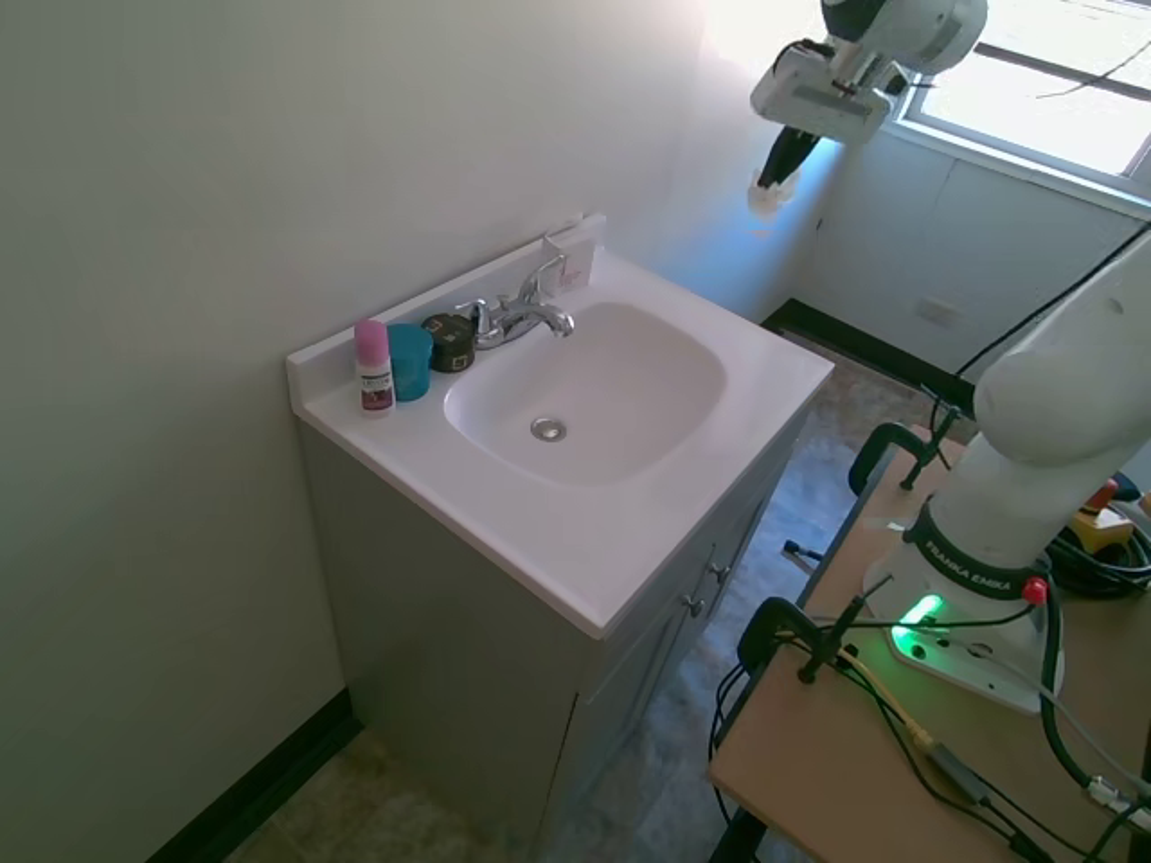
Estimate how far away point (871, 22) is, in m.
0.71
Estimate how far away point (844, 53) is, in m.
0.83
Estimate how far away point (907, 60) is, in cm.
75.7
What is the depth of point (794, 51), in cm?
83.3
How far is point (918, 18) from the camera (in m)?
0.71
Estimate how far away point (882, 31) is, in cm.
71.9
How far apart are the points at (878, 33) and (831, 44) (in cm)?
13.2
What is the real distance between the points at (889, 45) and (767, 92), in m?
0.15
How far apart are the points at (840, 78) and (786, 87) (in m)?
0.07
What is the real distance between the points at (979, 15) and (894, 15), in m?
0.10
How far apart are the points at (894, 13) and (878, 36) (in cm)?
2.8
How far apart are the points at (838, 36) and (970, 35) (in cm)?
13.4
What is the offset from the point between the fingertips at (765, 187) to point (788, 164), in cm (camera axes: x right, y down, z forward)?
2.2, -1.9, -3.7
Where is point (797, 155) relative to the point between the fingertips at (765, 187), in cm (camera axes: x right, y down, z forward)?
3.2, -2.8, -4.5
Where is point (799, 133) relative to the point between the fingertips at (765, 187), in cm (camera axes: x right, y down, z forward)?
2.5, -4.6, -7.3
